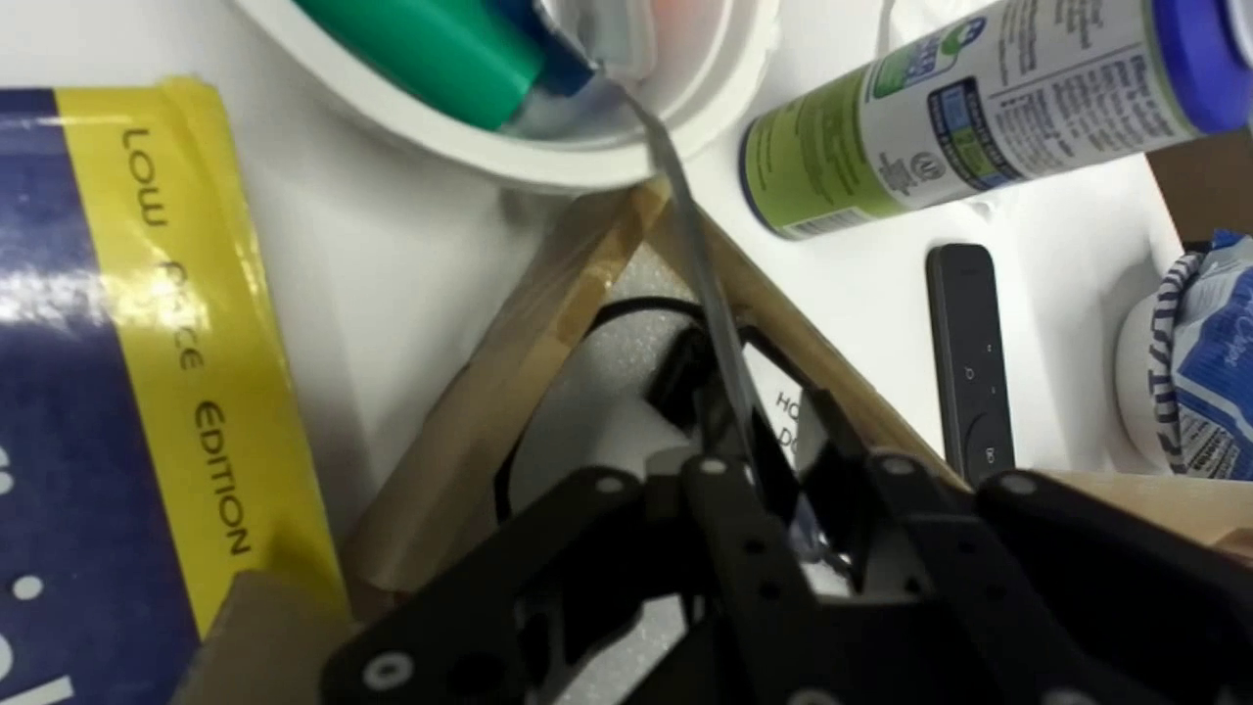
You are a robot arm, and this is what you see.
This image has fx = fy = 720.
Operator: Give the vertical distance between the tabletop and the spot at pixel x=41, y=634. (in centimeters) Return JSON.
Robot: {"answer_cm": 4.4}
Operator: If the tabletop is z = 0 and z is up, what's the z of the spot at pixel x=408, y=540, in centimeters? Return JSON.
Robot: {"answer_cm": 4.2}
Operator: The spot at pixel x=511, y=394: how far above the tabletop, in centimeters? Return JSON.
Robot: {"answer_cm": 4.3}
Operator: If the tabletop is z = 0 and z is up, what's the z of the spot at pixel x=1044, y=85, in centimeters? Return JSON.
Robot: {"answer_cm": 10.7}
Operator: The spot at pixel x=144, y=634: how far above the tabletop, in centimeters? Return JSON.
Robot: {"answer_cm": 4.4}
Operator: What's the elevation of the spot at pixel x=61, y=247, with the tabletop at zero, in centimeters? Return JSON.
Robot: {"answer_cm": 4.5}
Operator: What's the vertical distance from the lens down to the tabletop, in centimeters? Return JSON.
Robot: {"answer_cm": 18.9}
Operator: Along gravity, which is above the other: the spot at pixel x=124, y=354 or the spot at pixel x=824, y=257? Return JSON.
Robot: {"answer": "spot at pixel x=124, y=354"}
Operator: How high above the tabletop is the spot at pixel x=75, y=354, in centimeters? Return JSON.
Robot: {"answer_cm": 4.5}
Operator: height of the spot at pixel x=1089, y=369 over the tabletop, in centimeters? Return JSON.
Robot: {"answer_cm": 0.0}
